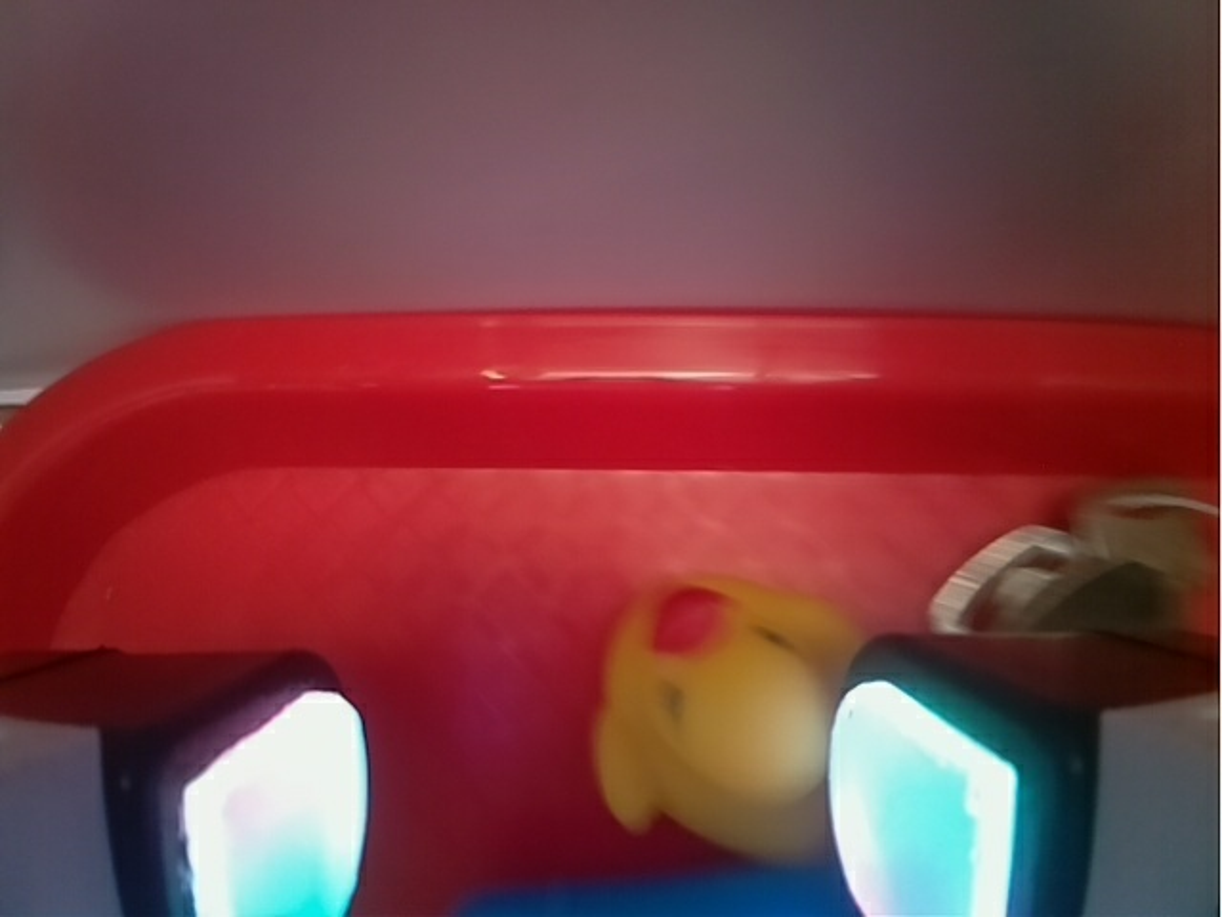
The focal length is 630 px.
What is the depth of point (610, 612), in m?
0.093
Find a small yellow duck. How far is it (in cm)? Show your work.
Position in the image: (716, 717)
Endpoints: (696, 833), (746, 583)
Apparent size = √((746 − 696)² + (833 − 583)²) = 255 px
Real size ≈ 3.5 cm
Depth = focal length × real size / apparent size = 630 × 3.5 / 255 = 8.6 cm
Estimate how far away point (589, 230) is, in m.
0.082
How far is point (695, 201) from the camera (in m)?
0.077
